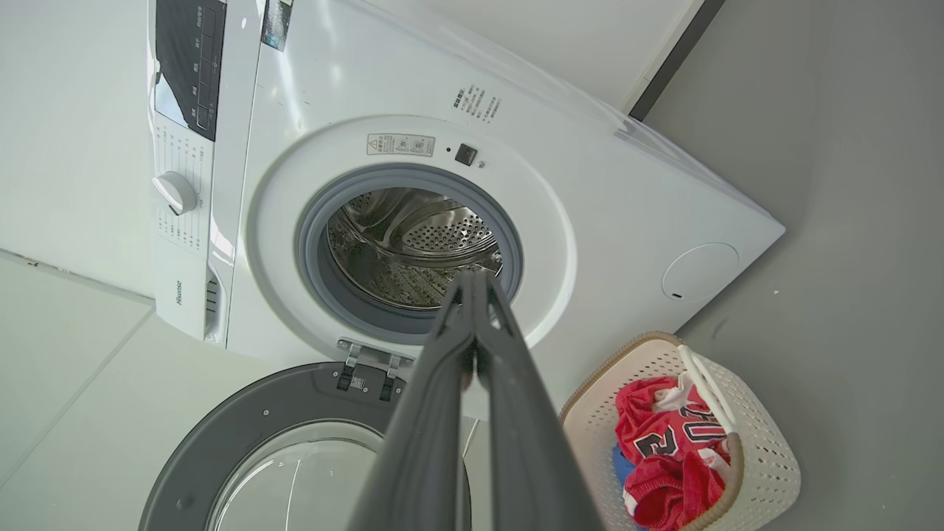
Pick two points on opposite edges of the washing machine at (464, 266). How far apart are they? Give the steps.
True span ≈ 89.2 cm
Opposite edges: (155, 263), (743, 270)
Apparent span = √((743 - 155)² + (270 - 263)²) = 588 px
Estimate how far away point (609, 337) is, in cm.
61.7
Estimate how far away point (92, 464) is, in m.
0.956
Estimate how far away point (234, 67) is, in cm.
38.1
